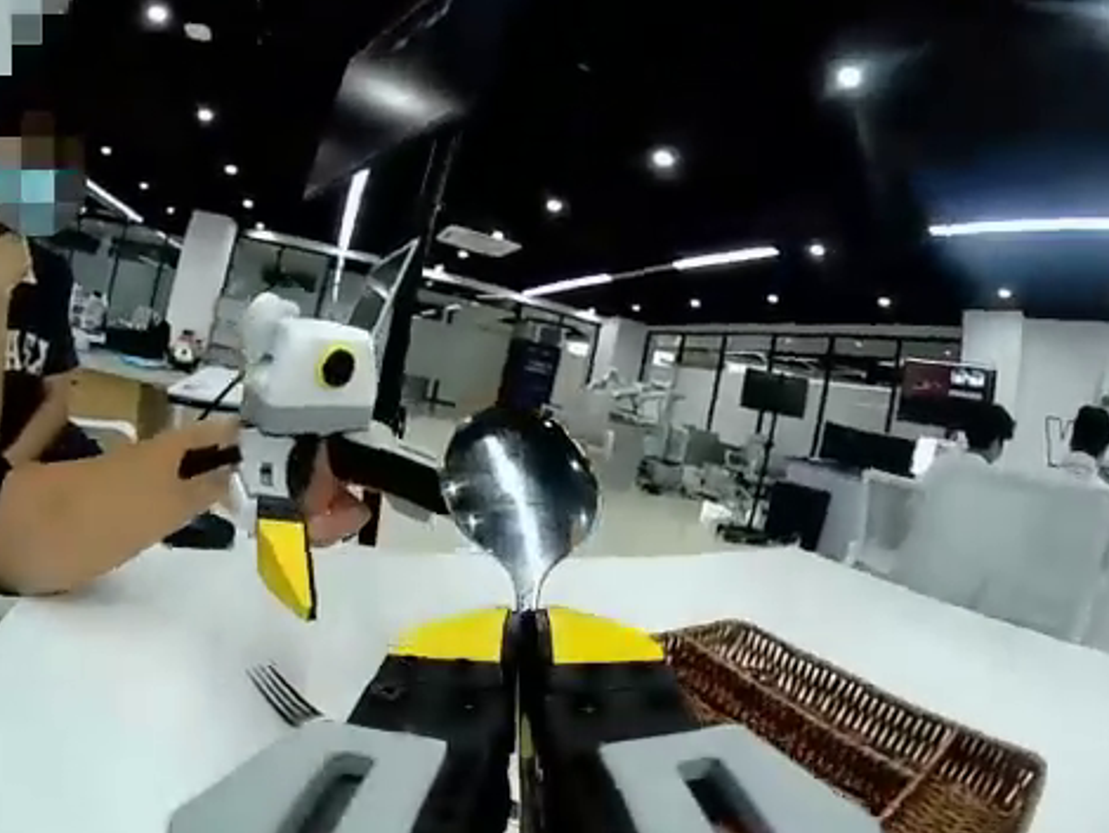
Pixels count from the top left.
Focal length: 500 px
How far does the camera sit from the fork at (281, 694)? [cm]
I'd say 25.0 cm.

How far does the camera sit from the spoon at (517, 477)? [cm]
I'd say 13.7 cm.

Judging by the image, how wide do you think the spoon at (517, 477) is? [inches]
Best guess: 1.6 in.

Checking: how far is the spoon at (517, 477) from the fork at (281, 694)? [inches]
About 10.2 in.

